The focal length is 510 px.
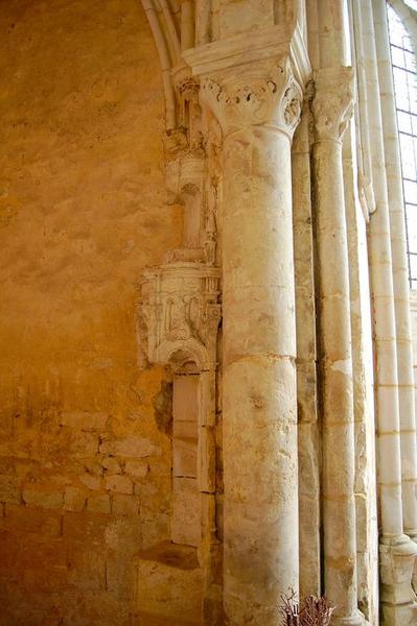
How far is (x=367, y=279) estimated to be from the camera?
4.91 m

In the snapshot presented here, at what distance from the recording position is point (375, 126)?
228 inches

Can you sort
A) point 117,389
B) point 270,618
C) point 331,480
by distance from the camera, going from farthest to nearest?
point 117,389 → point 331,480 → point 270,618

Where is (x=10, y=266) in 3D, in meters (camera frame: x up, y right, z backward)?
(0.43, -1.81, -4.68)

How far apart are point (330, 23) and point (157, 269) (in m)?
2.16

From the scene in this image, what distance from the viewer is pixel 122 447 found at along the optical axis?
3.96 m

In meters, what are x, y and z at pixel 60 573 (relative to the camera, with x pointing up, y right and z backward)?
(-2.07, -1.18, -4.06)

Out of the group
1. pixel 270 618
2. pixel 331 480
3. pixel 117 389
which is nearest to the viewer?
pixel 270 618

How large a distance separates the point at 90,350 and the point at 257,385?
1851mm

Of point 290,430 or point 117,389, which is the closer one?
point 290,430

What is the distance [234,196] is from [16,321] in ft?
8.40

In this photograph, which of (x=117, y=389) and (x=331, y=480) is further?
(x=117, y=389)

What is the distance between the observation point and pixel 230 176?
3062mm

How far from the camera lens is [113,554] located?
3898mm

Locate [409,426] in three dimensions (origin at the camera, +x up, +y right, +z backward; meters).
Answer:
(-1.20, 2.13, -5.41)

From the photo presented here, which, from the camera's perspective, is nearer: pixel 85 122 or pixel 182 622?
pixel 182 622

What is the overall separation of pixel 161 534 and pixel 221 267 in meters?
2.01

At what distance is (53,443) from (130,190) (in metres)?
2.21

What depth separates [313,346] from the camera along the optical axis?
10.6ft

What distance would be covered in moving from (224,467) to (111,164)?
2.76 meters

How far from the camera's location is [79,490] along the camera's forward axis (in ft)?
13.4

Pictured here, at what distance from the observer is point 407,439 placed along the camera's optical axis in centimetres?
538

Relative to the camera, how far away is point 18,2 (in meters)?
5.20
